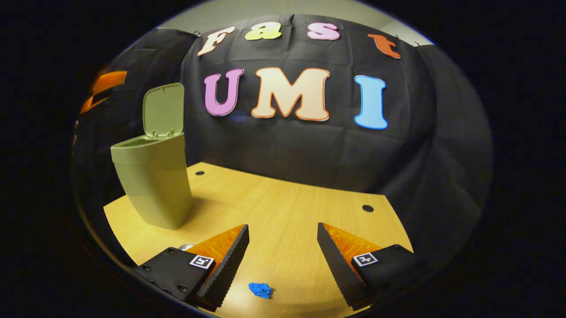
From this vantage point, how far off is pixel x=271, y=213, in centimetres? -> In this image, the depth of pixel x=271, y=213 is roughly 47.0cm.
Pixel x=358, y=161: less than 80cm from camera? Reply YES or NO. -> YES
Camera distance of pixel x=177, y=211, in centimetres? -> In camera coordinates, pixel x=177, y=211 has a depth of 32.2cm.
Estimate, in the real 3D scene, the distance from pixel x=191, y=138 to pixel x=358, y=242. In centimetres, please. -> Pixel x=358, y=242 lies at a distance from pixel x=191, y=138 of about 101.8cm.
